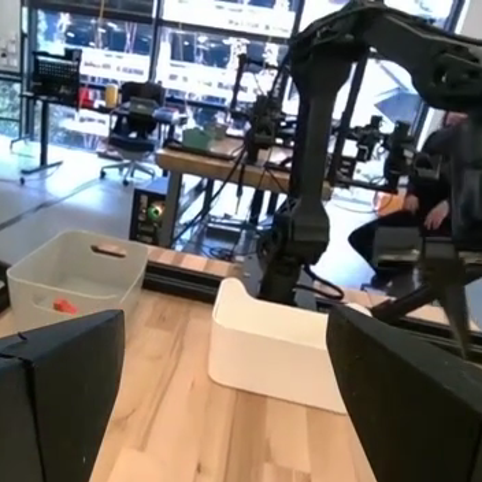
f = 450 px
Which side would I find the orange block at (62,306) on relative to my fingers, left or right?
left
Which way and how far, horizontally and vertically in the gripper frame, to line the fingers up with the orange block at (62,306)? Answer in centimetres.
15.8 centimeters to the left, 18.6 centimeters down
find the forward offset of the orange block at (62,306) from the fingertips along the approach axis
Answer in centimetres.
37.7 centimeters
